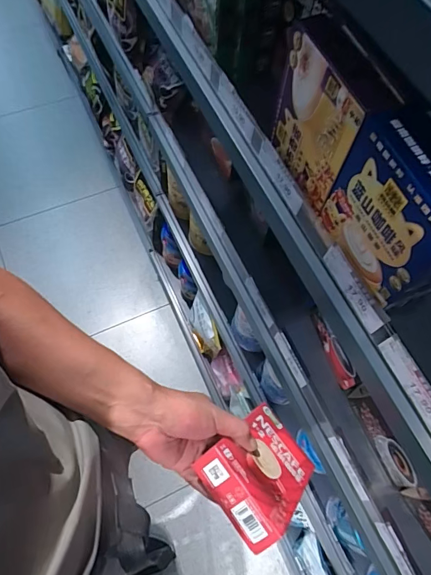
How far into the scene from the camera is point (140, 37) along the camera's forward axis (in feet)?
2.893

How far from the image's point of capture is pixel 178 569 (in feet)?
3.853

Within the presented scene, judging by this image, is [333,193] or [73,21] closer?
[333,193]

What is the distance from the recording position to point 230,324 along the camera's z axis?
1.016m

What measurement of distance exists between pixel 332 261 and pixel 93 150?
1487mm

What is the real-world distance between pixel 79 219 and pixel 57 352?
4.454 feet

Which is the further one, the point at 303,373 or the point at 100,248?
the point at 100,248

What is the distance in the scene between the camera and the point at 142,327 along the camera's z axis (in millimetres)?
1478

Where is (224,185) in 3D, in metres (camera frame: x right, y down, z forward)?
(0.018, -0.218, 0.861)

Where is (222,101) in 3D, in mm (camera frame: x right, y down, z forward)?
(10, -256, 552)

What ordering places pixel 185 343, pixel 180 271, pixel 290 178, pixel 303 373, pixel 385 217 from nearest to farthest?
pixel 385 217 → pixel 290 178 → pixel 303 373 → pixel 180 271 → pixel 185 343

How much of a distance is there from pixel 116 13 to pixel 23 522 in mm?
983

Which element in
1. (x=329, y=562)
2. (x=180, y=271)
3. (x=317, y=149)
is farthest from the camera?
(x=180, y=271)

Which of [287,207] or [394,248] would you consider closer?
[394,248]

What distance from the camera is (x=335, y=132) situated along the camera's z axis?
14.76 inches

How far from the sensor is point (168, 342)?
145.8 cm

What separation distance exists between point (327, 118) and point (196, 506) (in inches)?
47.70

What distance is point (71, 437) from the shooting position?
0.375 m

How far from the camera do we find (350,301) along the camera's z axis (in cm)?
43.7

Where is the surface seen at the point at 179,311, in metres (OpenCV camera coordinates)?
(-0.126, 0.082, 1.396)

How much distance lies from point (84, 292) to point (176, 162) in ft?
2.813

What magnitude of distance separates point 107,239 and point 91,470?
132.8cm

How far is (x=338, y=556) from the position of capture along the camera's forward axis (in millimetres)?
851
